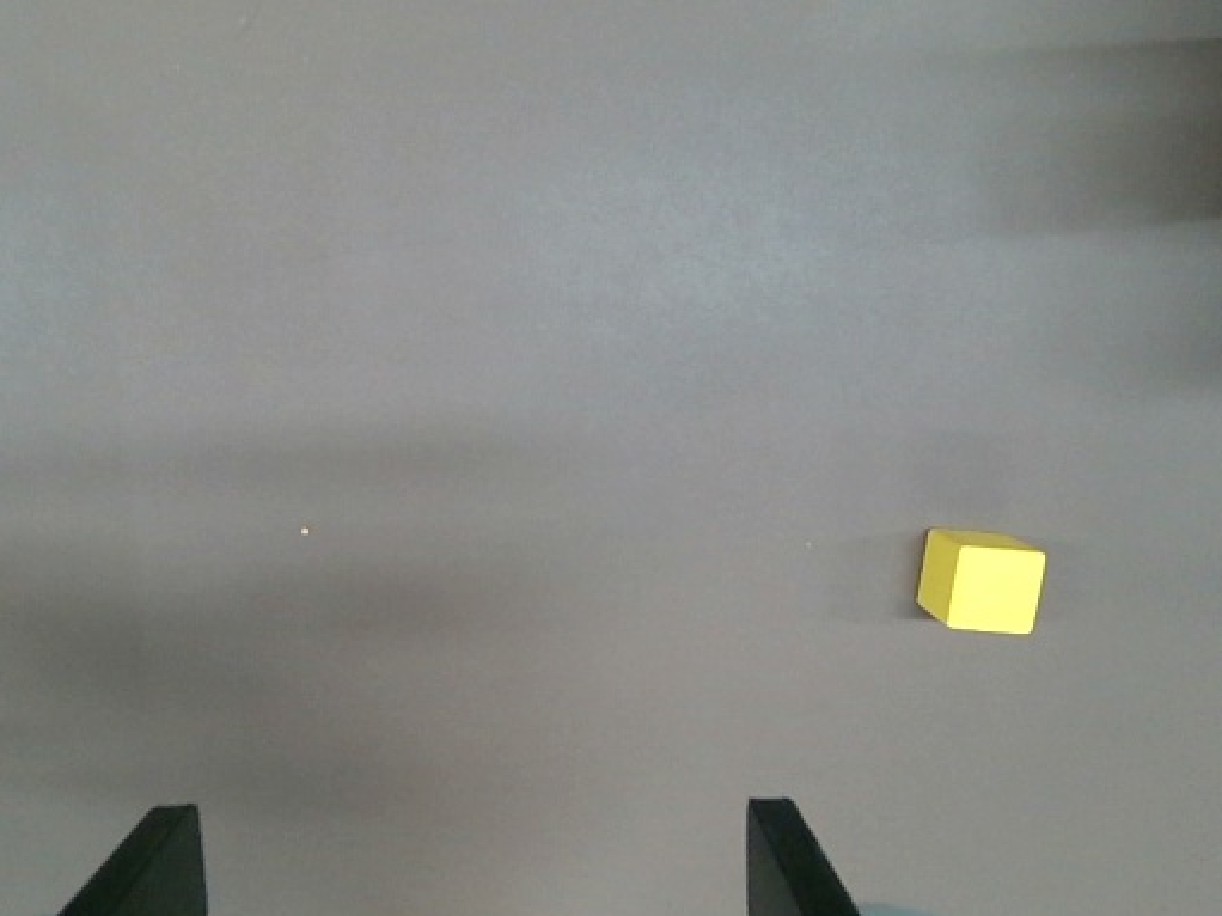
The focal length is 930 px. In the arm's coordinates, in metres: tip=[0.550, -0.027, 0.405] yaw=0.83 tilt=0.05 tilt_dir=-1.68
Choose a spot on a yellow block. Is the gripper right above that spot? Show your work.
Yellow block: at (979, 579)
Where the gripper would land: (541, 480)
Gap right in the picture ≈ 0.249 m
Gap up in the picture ≈ -0.051 m
Picture right, in the arm's axes = (cos(yaw), sin(yaw)) = (cos(0.83), sin(0.83)) = (0.675, 0.738)
Picture up, in the arm's axes = (-sin(yaw), cos(yaw)) = (-0.738, 0.675)
Move = gap right × picture right + gap up × picture up = 0.249 × (0.675, 0.738) + (-0.051) × (-0.738, 0.675) = (0.206, 0.149) m
Target = tip + move = (0.550, -0.027) + (0.206, 0.149) = (0.756, 0.122) m
Length of the move = √(0.206² + 0.149²) = 0.254 m
Lined up (within 0.02 m)? 0.254 ≥ 0.02, so no
